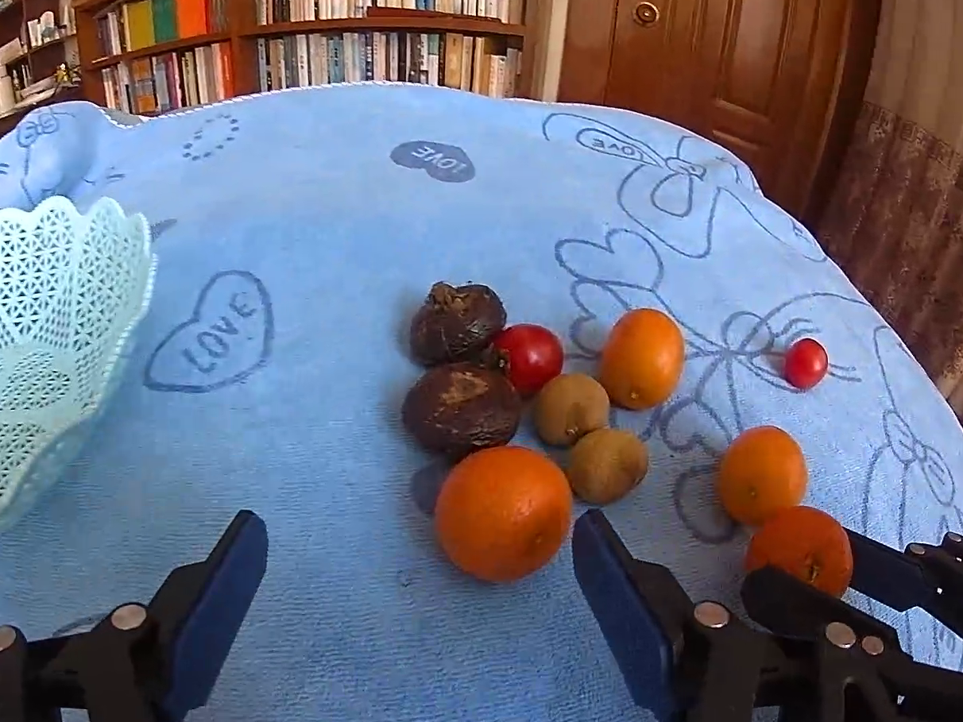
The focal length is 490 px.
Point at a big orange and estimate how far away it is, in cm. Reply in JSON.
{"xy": [502, 510], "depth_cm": 12.3}
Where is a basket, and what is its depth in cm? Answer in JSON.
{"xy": [13, 309], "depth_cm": 19.7}
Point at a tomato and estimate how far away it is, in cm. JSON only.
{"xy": [529, 353], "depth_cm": 18.1}
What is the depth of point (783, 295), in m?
0.262
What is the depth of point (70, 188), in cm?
30.6
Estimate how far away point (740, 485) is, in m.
0.139
